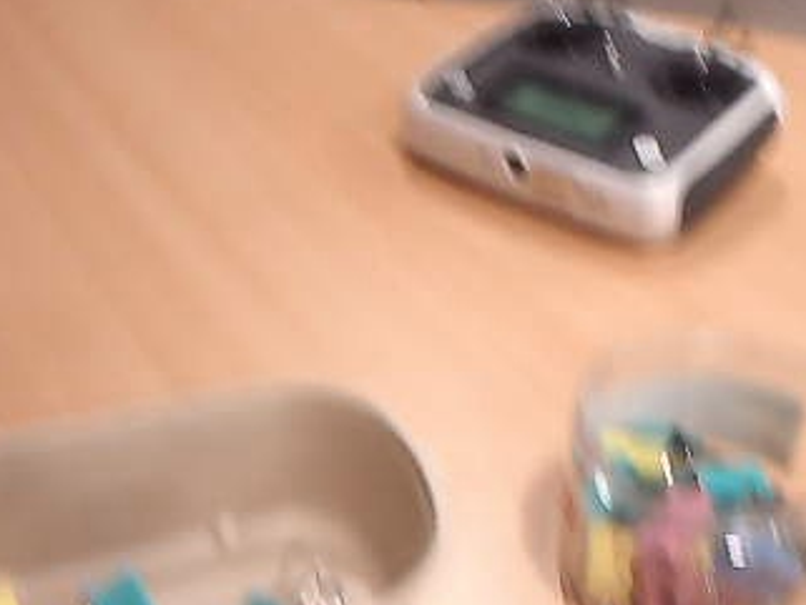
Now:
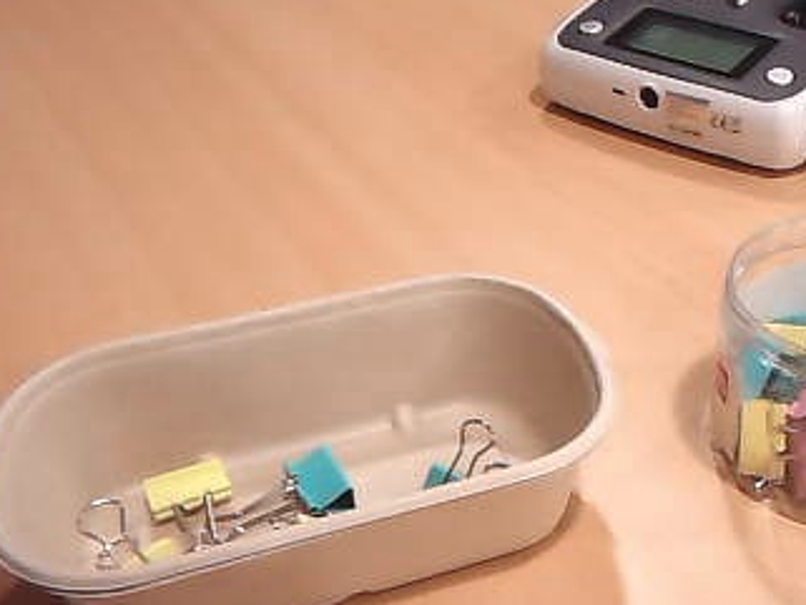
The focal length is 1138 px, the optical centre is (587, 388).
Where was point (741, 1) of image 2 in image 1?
[614, 65]
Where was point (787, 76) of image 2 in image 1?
[657, 155]
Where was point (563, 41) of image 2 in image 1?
[429, 94]
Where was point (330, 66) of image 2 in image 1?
[178, 97]
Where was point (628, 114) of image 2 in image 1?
[493, 179]
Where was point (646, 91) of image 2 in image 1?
[512, 160]
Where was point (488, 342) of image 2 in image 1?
[322, 450]
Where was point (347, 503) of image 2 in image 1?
out of view
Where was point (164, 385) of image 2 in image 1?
out of view
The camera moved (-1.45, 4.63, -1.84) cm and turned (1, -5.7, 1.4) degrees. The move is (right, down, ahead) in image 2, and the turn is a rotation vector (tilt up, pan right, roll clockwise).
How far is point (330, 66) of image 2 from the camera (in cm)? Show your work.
Same point in image 1: (178, 97)
Lens distortion: small
With the camera's turn undone = (178, 97) rotated by (-1, 5.7, -1.4) degrees = (297, 135)
Parallax in y = 135 - 66 = 69 px
Pixels from centre = 135 - 388 = -253 px
Depth = (focal length * move down - pixels from centre * move ahead) / parallax = (1138 * 4.63 - (-253) * (-1.84)) / 69 = (5268.94 - 465.52) / 69 = 4803.42 / 69 = 69.6 cm
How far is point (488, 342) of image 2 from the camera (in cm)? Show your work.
Same point in image 1: (322, 450)
Lens distortion: small
With the camera's turn undone = (322, 450) rotated by (-1, 5.7, -1.4) degrees = (441, 474)
Parallax in y = 474 - 342 = 132 px
Pixels from centre = 474 - 388 = 86 px
Depth = (focal length * move down - pixels from centre * move ahead) / parallax = (1138 * 4.63 - 86 * (-1.84)) / 132 = (5268.94 - (-158.24)) / 132 = 5427.18 / 132 = 41.1 cm
